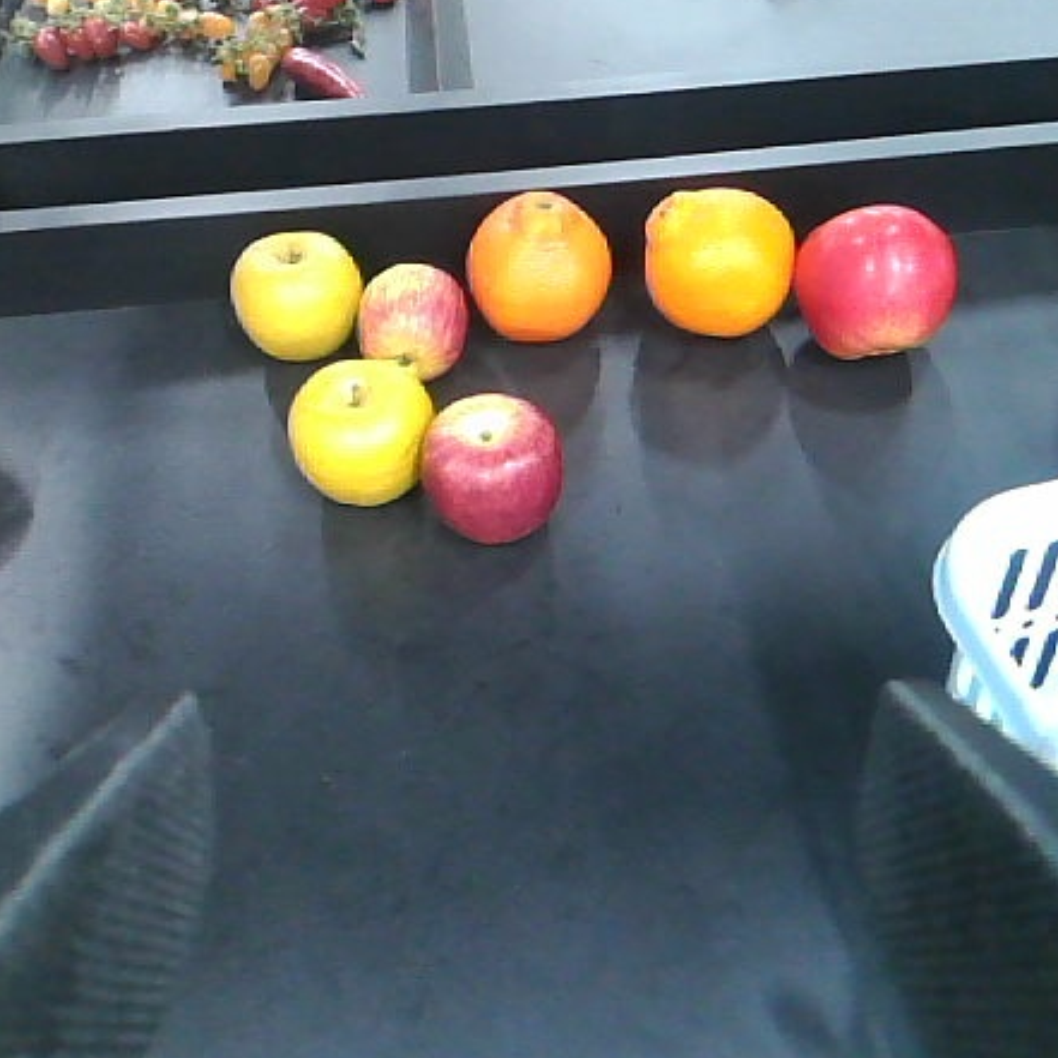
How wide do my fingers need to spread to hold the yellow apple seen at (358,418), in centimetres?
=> About 7 centimetres.
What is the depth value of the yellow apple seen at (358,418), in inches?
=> Maybe 25 inches.
